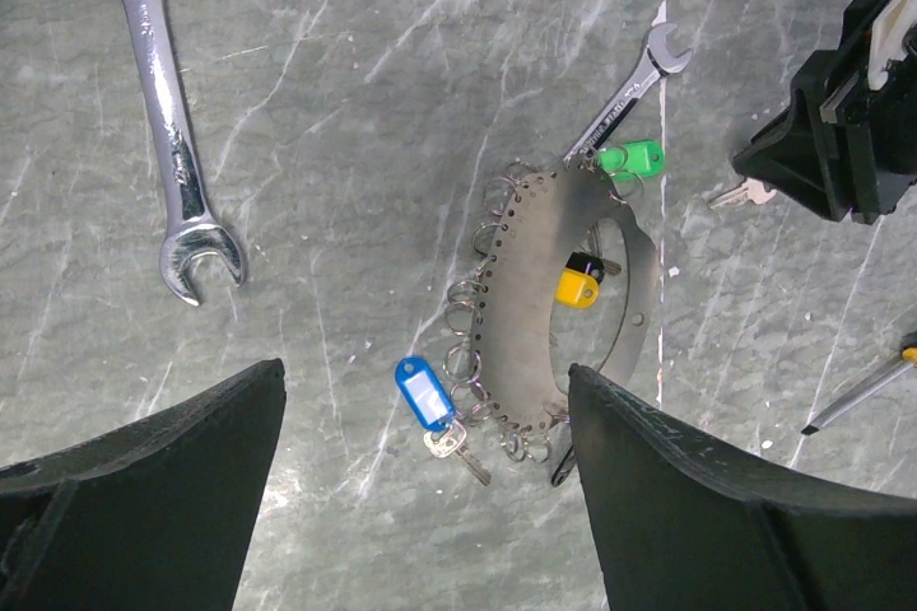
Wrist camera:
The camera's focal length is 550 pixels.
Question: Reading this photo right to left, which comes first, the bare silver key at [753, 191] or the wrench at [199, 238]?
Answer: the bare silver key

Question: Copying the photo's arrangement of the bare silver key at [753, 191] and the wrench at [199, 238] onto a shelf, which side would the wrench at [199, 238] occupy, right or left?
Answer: left

